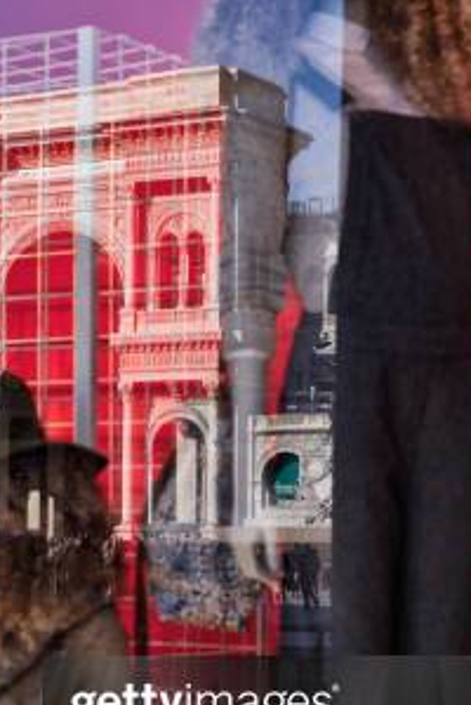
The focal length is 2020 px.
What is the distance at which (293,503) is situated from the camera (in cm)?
263

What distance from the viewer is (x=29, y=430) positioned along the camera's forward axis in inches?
110

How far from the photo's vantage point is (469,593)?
8.33ft

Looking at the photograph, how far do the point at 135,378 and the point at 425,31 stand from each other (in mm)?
590

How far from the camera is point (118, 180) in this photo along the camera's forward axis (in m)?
2.79

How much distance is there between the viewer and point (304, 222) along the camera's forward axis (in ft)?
8.75

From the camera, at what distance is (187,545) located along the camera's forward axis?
2660 millimetres

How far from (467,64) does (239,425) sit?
0.55m

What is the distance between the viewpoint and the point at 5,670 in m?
2.78

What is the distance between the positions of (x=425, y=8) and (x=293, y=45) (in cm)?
18

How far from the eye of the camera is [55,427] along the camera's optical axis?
2.78 m

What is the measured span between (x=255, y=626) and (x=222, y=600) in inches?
2.2

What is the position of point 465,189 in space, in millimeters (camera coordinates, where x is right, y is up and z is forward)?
(290, 205, 2592)

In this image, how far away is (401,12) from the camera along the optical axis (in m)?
2.68

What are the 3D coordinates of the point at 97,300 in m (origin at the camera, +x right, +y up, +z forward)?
(-0.19, 0.07, 2.76)

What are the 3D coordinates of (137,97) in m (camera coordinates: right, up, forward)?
(-0.13, 0.35, 2.81)

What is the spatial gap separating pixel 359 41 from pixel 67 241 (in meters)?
0.49

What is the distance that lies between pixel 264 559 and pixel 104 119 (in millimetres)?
662
